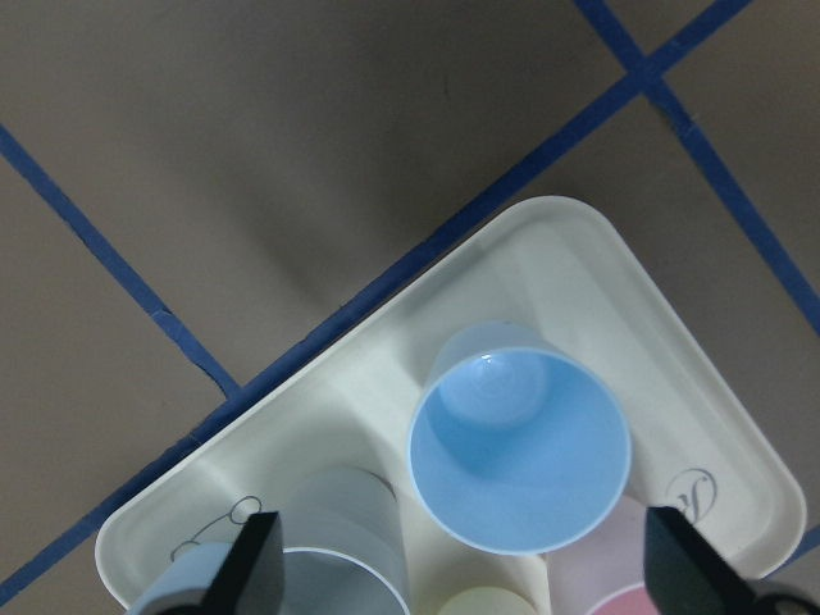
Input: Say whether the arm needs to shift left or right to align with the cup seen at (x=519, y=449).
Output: Right
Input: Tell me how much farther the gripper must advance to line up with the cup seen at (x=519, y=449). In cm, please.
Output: Approximately 8.6 centimetres
